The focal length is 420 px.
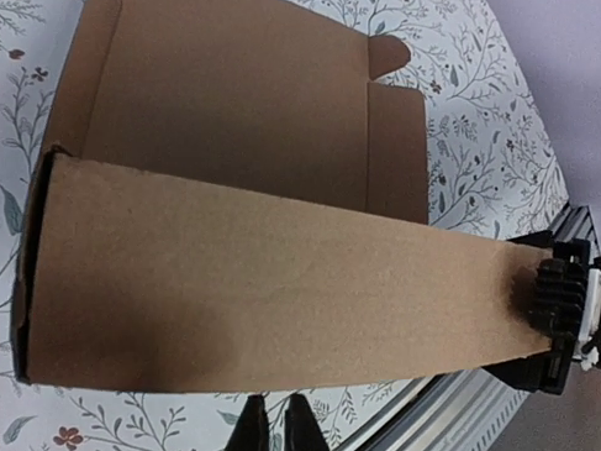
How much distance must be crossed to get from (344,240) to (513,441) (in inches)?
20.67

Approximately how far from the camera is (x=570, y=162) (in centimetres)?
64.9

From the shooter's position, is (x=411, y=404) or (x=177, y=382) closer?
(x=177, y=382)

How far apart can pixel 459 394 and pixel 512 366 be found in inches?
8.61

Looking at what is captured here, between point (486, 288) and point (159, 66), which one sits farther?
point (159, 66)

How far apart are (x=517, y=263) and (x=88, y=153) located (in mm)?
272

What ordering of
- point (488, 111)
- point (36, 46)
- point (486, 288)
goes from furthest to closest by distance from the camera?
point (488, 111) → point (36, 46) → point (486, 288)

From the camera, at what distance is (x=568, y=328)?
0.17 m

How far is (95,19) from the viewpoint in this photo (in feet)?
0.80

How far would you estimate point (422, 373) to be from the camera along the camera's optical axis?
6.00 inches

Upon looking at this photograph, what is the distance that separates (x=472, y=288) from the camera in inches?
6.68

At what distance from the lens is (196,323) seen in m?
0.11

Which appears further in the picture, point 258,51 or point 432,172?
point 432,172

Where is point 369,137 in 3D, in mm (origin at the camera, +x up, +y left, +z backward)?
(84, -68, -399)

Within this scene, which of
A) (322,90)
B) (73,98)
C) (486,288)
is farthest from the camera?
(322,90)

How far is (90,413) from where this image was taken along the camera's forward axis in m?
0.24

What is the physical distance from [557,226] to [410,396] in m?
0.43

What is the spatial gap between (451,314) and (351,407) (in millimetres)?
229

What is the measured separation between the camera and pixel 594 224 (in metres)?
0.66

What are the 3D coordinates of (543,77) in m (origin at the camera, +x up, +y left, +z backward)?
(0.251, -0.432, -0.625)

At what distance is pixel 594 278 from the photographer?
16.5cm

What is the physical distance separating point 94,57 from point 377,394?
36.6 centimetres

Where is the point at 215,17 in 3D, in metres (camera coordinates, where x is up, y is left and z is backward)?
(0.177, 0.072, -0.325)
